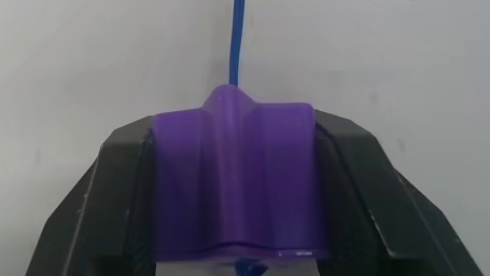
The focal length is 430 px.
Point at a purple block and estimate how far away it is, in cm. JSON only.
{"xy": [235, 179], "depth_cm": 7.3}
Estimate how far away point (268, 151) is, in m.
0.078
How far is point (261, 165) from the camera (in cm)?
7.7
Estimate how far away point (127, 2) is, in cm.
11.6
